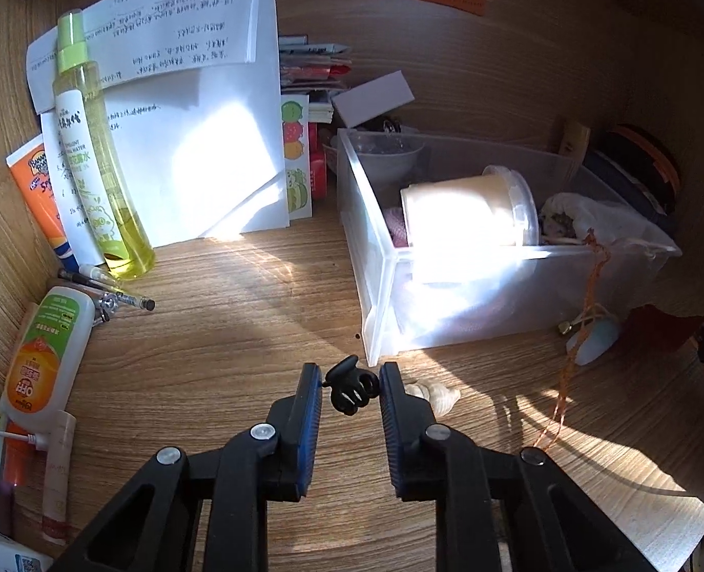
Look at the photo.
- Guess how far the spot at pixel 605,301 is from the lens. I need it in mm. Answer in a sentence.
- In camera coordinates, the spot at pixel 605,301 has a depth of 183 millimetres.
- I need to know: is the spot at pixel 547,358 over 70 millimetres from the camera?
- yes
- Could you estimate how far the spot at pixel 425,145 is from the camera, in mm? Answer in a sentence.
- From where the picture was taken, the spot at pixel 425,145 is about 251 millimetres away.
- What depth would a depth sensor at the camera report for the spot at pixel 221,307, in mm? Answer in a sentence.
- The distance between the lens and the spot at pixel 221,307 is 197 millimetres.
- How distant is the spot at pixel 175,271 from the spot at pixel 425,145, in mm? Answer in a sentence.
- The spot at pixel 175,271 lies at a distance from the spot at pixel 425,145 of about 233 millimetres.
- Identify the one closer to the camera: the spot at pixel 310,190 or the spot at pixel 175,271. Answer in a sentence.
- Of the spot at pixel 175,271 and the spot at pixel 310,190, the one nearer the lens is the spot at pixel 175,271.
